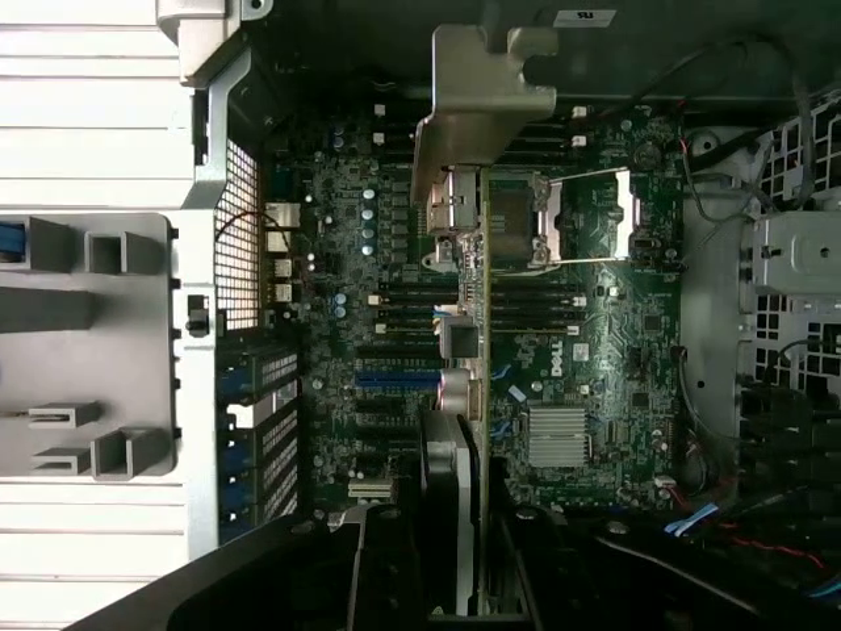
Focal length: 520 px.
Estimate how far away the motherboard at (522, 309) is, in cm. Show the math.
Real span ≈ 29.8 cm
Edges: (278, 313), (679, 307)
Apparent span = √((679 - 278)² + (313 - 307)²) = 401 px
Depth = focal length · real span / apparent span = 520 · 29.8 / 401 = 38.6 cm
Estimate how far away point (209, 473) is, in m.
0.241
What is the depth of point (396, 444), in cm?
39.0
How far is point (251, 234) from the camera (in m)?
0.335
